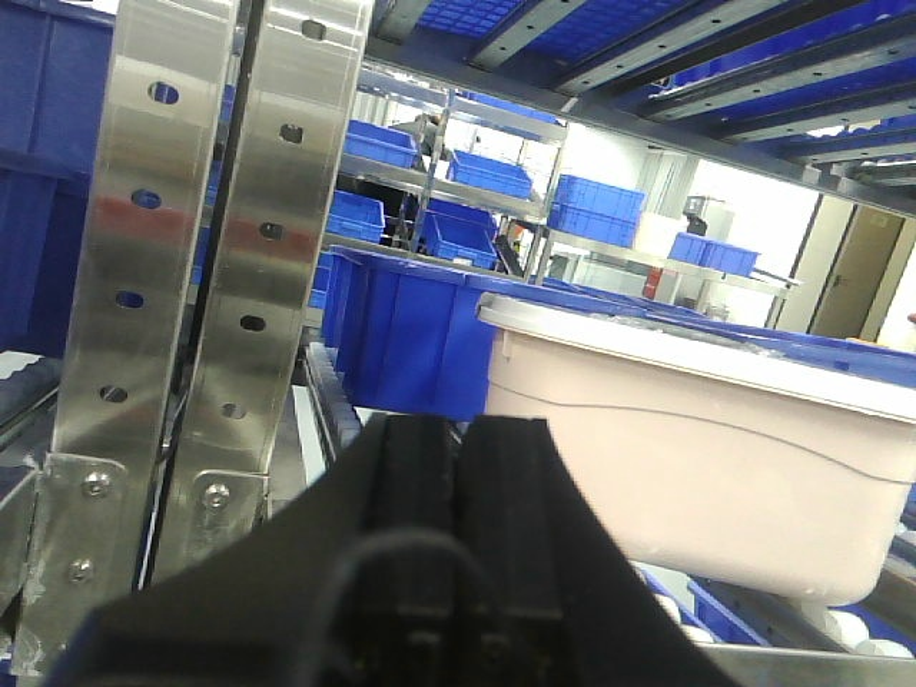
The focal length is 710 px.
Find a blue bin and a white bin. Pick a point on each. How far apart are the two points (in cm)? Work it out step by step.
Blue bin: pixel (415, 335), depth ≈ 79.3 cm
White bin: pixel (703, 458), depth ≈ 45.2 cm
Gap in the image plane ≈ 20.7 cm
Depth gap = 79.3 − 45.2 = 34.1 cm
Total distance = √(gap in the image plane² + depth gap²) = √(20.7² + 34.1²) = 39.9 cm
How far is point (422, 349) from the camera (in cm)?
79.6
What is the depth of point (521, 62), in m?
1.012
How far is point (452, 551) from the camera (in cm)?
8.2
